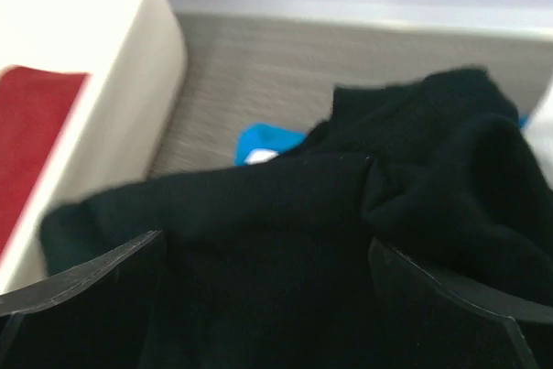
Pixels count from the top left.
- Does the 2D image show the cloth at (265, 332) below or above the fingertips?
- Below.
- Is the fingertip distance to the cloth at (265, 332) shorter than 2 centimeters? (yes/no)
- No.
